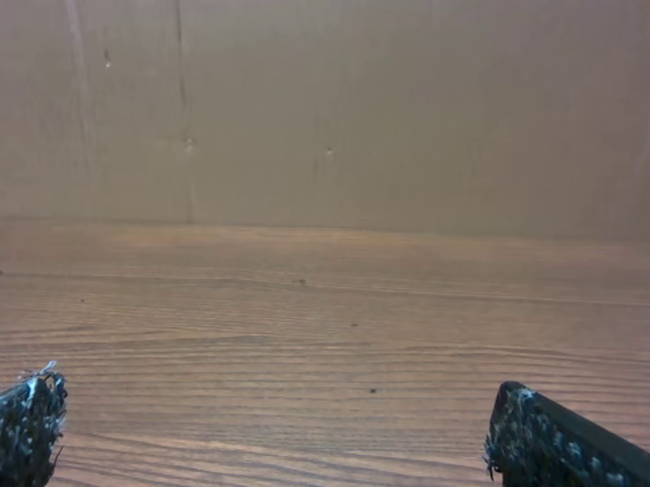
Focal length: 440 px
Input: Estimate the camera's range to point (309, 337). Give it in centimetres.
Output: 40.5 centimetres
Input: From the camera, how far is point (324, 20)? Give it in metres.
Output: 0.534 metres
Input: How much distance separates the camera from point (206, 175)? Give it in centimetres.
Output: 60.6 centimetres
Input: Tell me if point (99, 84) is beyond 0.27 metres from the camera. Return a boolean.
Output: true
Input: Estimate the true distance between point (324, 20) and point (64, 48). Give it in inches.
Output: 13.2 inches
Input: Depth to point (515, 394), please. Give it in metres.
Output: 0.091 metres
